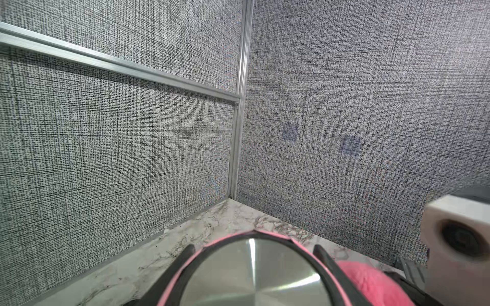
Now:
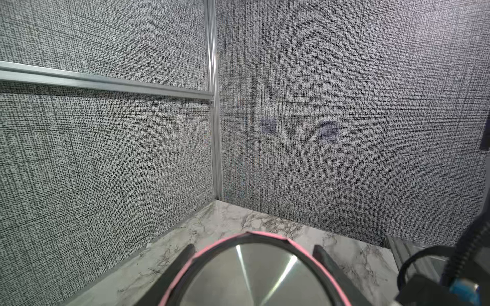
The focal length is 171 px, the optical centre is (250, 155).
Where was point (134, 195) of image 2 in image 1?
[159, 181]
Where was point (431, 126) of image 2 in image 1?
[457, 153]
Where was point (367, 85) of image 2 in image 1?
[394, 105]
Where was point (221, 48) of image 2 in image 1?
[253, 55]
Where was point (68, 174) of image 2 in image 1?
[110, 152]
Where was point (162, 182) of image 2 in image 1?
[184, 173]
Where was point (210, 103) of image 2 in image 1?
[235, 105]
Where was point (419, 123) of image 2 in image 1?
[444, 148]
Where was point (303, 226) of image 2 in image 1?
[315, 236]
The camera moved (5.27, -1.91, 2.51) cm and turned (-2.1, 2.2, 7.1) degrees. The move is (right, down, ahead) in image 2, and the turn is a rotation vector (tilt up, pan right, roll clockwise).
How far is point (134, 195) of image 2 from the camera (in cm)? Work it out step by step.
Same point in image 1: (159, 181)
Lens distortion: small
With the camera's turn undone = (159, 181) rotated by (2.1, -2.2, -7.1) degrees = (155, 187)
Disparity in x = 155 − 134 = 21 px
Pixels from centre = 155 − 250 = -95 px
Depth = (focal length × move right − pixels from centre × move ahead) ÷ disparity = (171 × 5.27 − (-95) × 2.51) ÷ 21 = (901.17 − (-238.45)) ÷ 21 = 1139.62 ÷ 21 = 54.3 cm
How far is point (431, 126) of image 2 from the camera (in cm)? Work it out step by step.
Same point in image 1: (457, 153)
Lens distortion: small
With the camera's turn undone = (457, 153) rotated by (2.1, -2.2, -7.1) degrees = (440, 123)
Disparity in x = 440 − 431 = 9 px, too small to triangulate
Depth by eye ≈ 49.5 cm
